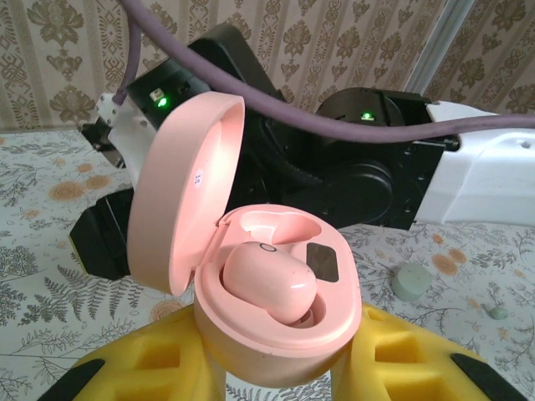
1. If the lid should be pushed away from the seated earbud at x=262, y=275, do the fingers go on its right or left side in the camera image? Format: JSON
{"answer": "right"}
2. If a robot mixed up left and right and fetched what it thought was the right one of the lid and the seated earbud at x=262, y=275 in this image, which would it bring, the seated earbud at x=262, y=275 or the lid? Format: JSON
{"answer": "the lid"}
